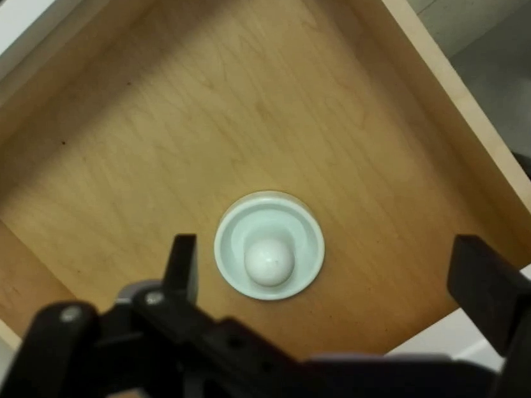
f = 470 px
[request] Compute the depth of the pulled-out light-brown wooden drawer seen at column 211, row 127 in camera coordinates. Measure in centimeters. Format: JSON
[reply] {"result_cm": 41.5}
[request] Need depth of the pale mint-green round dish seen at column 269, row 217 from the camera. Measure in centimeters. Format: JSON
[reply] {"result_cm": 42.0}
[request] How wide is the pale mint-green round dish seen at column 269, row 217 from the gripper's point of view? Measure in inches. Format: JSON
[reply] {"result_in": 3.9}
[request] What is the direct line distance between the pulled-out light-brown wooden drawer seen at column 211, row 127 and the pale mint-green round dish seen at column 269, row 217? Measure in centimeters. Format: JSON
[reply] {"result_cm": 9.5}
